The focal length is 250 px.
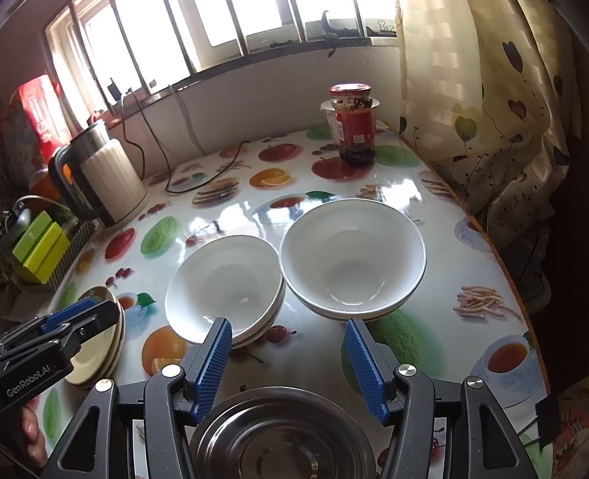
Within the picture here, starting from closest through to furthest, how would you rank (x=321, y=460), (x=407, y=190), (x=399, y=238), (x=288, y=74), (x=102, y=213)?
(x=321, y=460)
(x=399, y=238)
(x=407, y=190)
(x=102, y=213)
(x=288, y=74)

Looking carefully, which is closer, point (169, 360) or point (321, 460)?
point (321, 460)

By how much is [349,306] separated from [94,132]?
55.2cm

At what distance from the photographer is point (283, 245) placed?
19.2cm

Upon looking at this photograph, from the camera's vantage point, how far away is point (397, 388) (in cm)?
6.8

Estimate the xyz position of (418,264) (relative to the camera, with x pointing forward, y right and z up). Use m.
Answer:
(0.159, 0.089, -0.017)

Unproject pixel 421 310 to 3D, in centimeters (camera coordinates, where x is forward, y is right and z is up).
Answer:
(19.8, 11.8, -6.4)

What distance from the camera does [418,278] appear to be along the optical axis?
146 millimetres

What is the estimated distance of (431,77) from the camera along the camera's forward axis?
1.139ft

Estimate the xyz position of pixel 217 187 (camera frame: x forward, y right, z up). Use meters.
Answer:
(0.448, -0.148, 0.101)

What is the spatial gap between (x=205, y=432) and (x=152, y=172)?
0.698 metres

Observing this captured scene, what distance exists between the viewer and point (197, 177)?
1.678 ft

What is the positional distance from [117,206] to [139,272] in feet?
0.694

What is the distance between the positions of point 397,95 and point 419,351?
59.0 centimetres

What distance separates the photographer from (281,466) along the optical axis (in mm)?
125

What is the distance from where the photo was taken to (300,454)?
12.8 centimetres

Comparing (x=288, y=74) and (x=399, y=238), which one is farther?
(x=288, y=74)

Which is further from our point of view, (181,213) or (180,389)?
(181,213)

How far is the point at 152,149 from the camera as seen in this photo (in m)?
0.581

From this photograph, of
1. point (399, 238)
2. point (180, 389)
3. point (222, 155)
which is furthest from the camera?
point (222, 155)

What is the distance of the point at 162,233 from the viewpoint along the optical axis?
1.246 ft

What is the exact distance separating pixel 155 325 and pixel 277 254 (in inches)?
7.22

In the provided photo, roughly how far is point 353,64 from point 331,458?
67.2 cm
